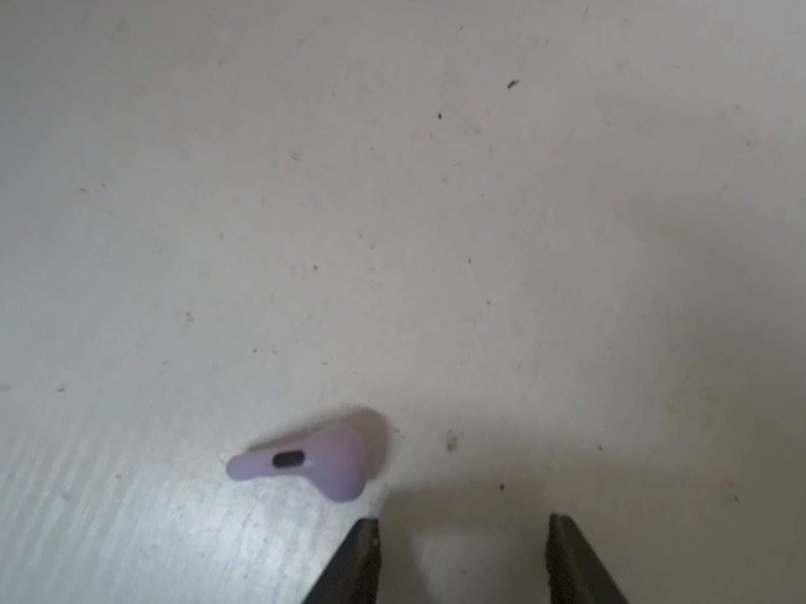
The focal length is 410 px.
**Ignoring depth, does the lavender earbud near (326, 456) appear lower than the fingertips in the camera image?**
No.

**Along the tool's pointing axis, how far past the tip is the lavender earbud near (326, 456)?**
About 0.011 meters.

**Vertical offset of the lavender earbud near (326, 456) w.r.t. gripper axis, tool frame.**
Up by 0.013 meters.

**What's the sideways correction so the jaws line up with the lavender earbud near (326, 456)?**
Left by 0.031 meters.

